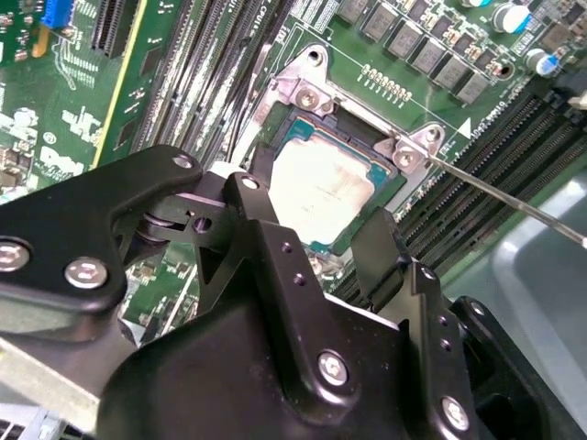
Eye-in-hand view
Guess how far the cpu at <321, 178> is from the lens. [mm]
Looks like 150 millimetres.
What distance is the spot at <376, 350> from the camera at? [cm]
About 8.4 centimetres.
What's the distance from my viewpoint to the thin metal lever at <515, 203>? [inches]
Roughly 4.1 inches from the viewpoint.
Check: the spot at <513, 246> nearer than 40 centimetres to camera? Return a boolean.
true
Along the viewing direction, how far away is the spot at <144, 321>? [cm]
Maybe 22.6 centimetres.
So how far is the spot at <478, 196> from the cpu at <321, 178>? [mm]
approx 71 millimetres
